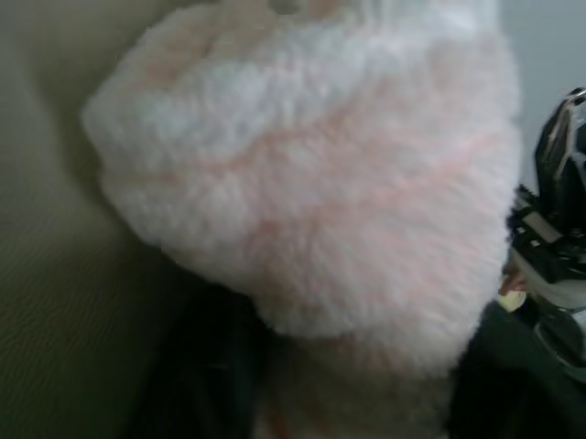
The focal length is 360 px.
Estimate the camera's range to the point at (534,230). Estimated at 0.168 metres.
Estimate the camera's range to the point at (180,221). Estimated at 0.058 metres.
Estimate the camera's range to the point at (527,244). Estimated at 0.174 metres.
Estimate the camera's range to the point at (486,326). Estimated at 0.060 metres.
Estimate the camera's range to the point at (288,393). Estimated at 0.069 metres.
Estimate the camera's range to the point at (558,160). Estimated at 0.140 metres.
